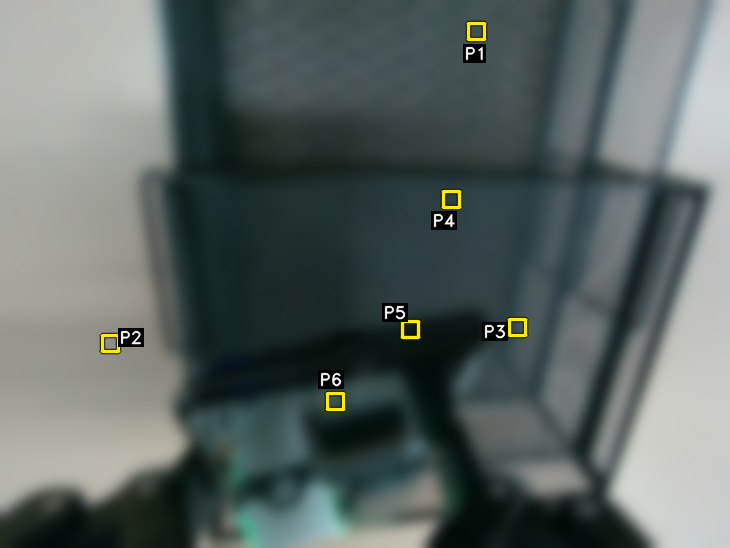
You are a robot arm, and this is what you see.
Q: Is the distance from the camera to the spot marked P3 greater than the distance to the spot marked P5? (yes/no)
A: Yes.
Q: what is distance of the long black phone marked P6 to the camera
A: 11 centimetres.
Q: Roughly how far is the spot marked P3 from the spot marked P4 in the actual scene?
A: 14 centimetres.
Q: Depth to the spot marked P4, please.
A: 35 centimetres.
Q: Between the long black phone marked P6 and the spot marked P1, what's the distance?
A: 30 centimetres.
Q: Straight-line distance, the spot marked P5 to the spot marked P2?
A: 32 centimetres.
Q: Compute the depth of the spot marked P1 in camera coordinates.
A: 31 centimetres.
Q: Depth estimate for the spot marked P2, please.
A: 35 centimetres.
